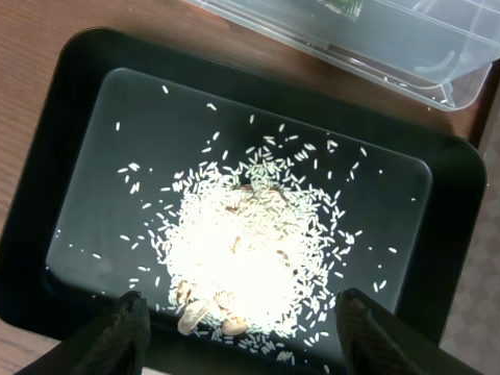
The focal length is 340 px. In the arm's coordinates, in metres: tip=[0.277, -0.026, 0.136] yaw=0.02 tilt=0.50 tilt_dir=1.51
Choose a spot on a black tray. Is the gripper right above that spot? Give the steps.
Black tray: pixel (410, 197)
Going straight down, the gripper lands at: (228, 246)
Gap right in the image ≈ 0.131 m
Gap up in the image ≈ 0.034 m
Image right, in the arm's axes = (cos(yaw), sin(yaw)) = (cos(0.02), sin(0.02)) = (1.000, 0.020)
Image up, in the arm's axes = (-sin(yaw), cos(yaw)) = (-0.020, 1.000)
Move = gap right * image right + gap up * image up = 0.131 * (1.000, 0.020) + 0.034 * (-0.020, 1.000) = (0.130, 0.037) m
Goal = tip + move = (0.277, -0.026) + (0.130, 0.037) = (0.407, 0.011) m
Length of the move = sqrt(0.130^2 + 0.037^2) = 0.135 m
Lined up (within 0.02 m)? 0.135 >= 0.02, so no
